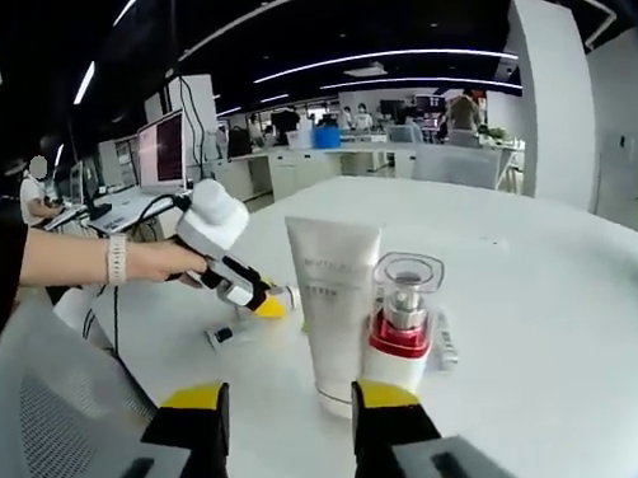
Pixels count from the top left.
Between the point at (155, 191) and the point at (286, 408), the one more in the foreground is the point at (286, 408).
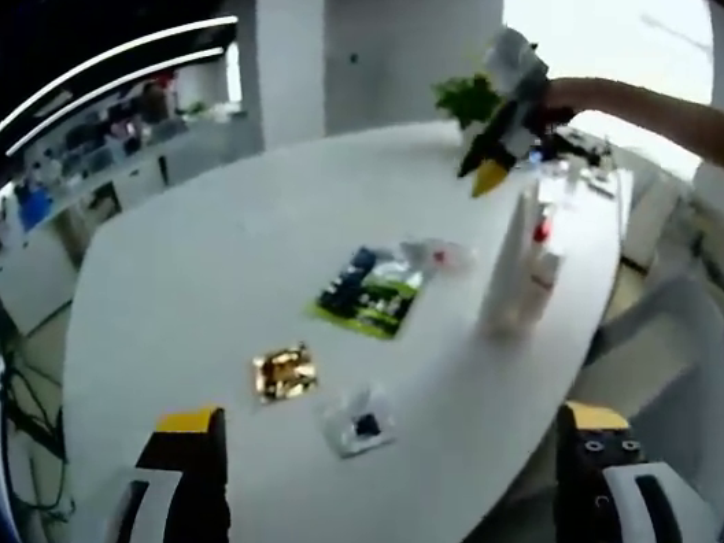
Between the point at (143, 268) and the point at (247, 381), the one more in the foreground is the point at (247, 381).
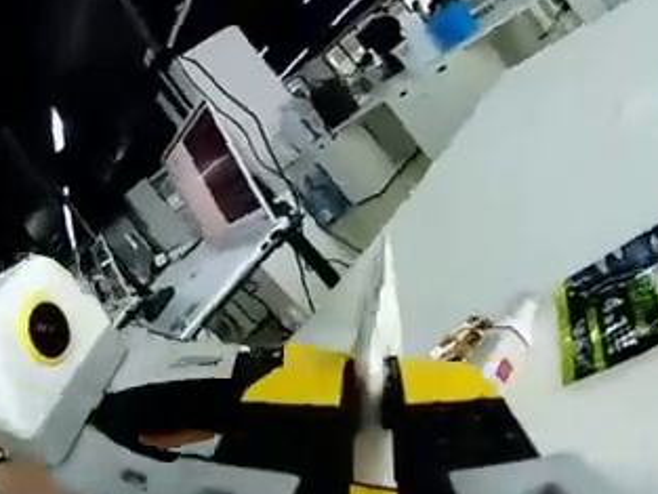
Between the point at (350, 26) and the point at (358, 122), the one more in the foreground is the point at (358, 122).
